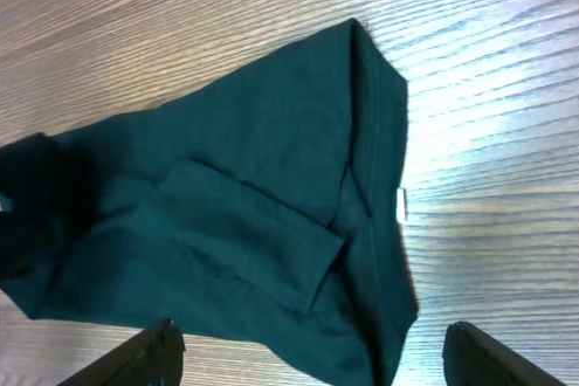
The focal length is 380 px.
Prompt: How far is the fingertip position from the cloth @ column 218, row 195?
Response: About 9.2 inches straight-line.

